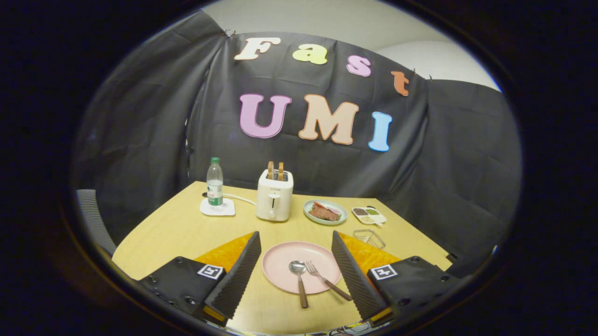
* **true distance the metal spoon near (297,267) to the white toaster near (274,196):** 27cm
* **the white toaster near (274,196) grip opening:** 12cm
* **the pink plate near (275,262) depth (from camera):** 33cm
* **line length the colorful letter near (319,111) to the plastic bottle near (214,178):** 72cm
